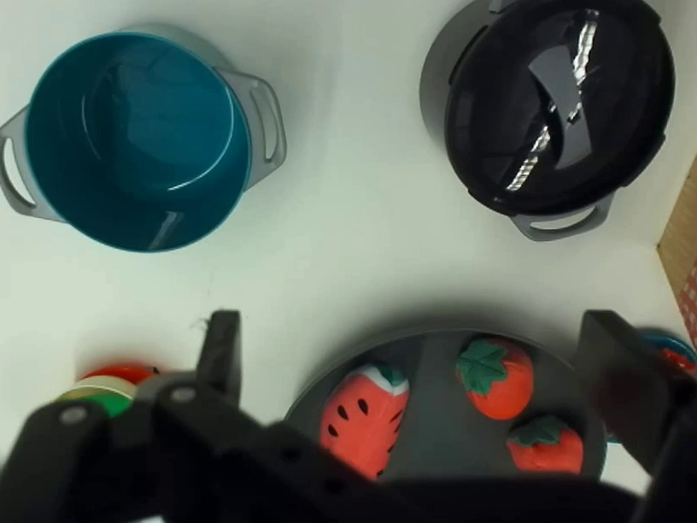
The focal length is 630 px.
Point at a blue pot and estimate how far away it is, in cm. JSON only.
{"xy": [144, 135], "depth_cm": 38.9}
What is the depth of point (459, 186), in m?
0.411
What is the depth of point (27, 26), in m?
0.364
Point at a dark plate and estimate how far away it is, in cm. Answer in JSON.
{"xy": [452, 447], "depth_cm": 48.7}
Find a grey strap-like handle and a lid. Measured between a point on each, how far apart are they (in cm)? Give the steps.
Grey strap-like handle: pixel (31, 205), depth ~ 32.9 cm
Lid: pixel (562, 81), depth ~ 28.9 cm
Gap in the image plane ~ 26.7 cm
Depth gap = 32.9 - 28.9 = 4.0 cm
Total distance = sqrt(gap in the image plane**2 + depth gap**2) = sqrt(26.7**2 + 4.0**2) = 27.0 cm
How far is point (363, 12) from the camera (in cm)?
36.5
